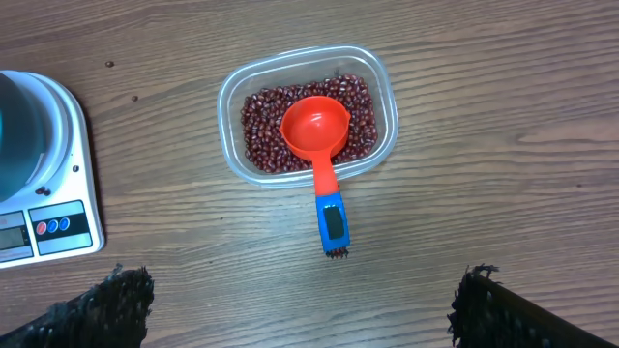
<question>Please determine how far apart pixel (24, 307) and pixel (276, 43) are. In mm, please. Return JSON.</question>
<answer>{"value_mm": 435}</answer>
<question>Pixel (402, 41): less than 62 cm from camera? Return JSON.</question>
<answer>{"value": true}</answer>
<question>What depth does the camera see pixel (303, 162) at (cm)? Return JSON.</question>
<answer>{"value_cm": 31.0}</answer>
